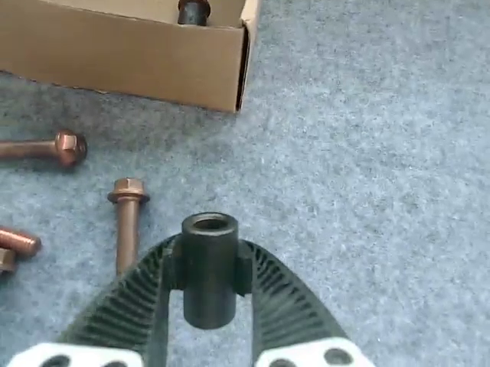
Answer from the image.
Which is nearer in depth, the bolt seen at (126, 222) or the black sleeve seen at (208, 279)?
Looks like the black sleeve.
What's the biggest dimension of the black sleeve seen at (208, 279)? In cm, please.
Around 3.9 cm long.
Do you know how wide the black sleeve seen at (208, 279) is? In cm, please.
Around 2.0 cm, I'd say.
